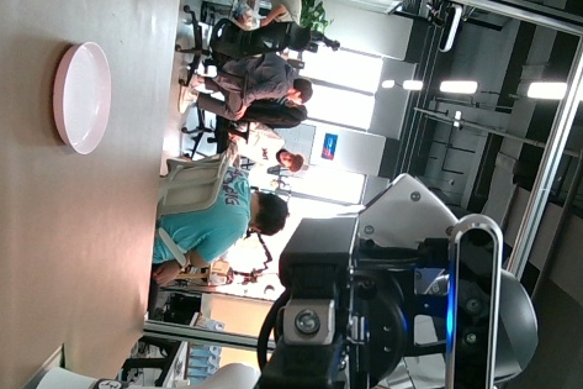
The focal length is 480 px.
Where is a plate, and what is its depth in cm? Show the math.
Location: (81, 92)
Edges: (81, 43), (81, 153)
Size in the image = 153 − 43 = 110 px
Physical size ≈ 17.5 cm
Depth = focal length × physical size / size in the image = 480 × 17.5 / 110 = 76.4 cm
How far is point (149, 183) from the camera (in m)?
1.292
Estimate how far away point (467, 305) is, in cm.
22.4
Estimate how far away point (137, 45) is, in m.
1.026
